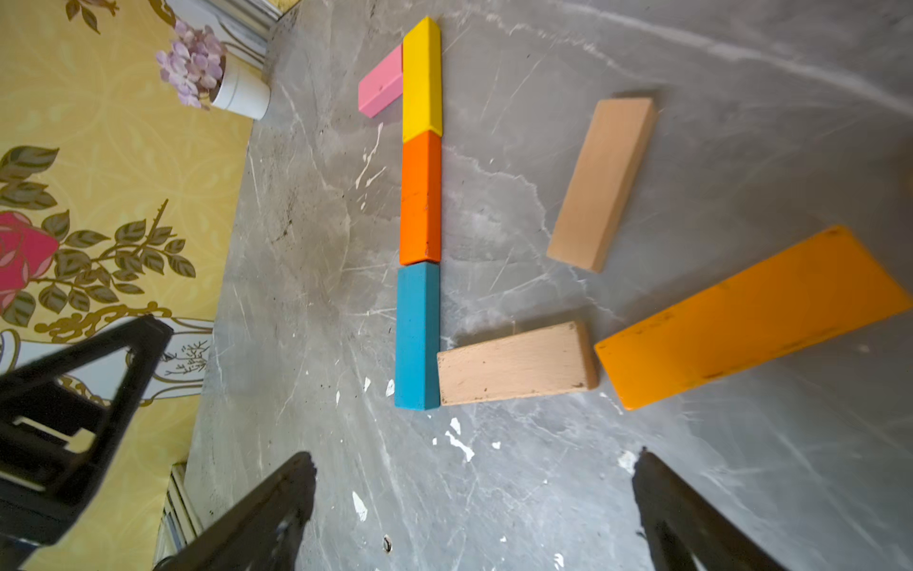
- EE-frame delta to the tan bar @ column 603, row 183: 64 millimeters right, 61 millimeters up, 95 millimeters forward
